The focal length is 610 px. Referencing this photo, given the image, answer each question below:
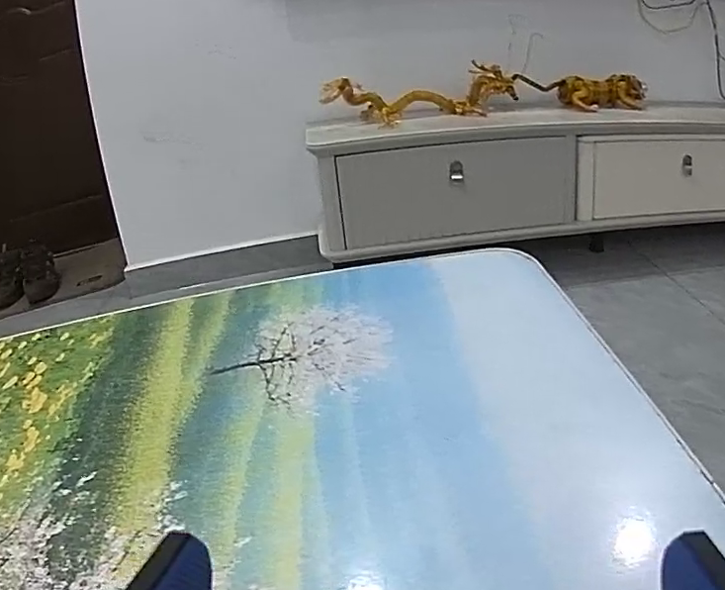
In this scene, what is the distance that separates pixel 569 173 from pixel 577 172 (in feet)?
0.07

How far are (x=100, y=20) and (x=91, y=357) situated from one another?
136.7 centimetres

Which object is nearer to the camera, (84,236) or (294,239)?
(294,239)

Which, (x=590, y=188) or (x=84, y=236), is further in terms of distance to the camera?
(x=84, y=236)

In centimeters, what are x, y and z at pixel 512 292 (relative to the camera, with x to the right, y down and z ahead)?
(11.2, -0.3, 44.5)

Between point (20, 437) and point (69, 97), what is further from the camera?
point (69, 97)

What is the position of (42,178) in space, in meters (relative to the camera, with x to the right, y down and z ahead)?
(-1.282, -0.488, 2.157)

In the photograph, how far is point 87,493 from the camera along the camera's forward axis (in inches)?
11.99

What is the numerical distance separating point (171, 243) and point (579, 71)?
1.27 m

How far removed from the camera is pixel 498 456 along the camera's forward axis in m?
0.29

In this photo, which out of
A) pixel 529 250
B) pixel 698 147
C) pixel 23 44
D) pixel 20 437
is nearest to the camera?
pixel 20 437

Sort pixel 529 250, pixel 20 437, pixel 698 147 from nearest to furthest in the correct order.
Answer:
1. pixel 20 437
2. pixel 698 147
3. pixel 529 250

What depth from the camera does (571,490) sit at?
0.853ft

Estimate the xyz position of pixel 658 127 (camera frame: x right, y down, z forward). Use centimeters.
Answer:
(73.7, -44.9, 138.2)

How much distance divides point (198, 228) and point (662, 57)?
146.0 centimetres

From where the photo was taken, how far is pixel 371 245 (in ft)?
4.78

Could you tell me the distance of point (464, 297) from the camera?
0.45m

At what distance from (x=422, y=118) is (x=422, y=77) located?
17.9cm

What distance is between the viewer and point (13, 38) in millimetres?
1922

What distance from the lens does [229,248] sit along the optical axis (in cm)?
174.2

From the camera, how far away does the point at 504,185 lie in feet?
4.67

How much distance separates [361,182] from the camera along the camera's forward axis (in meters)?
1.39

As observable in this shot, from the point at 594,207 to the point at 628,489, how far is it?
134.0 cm
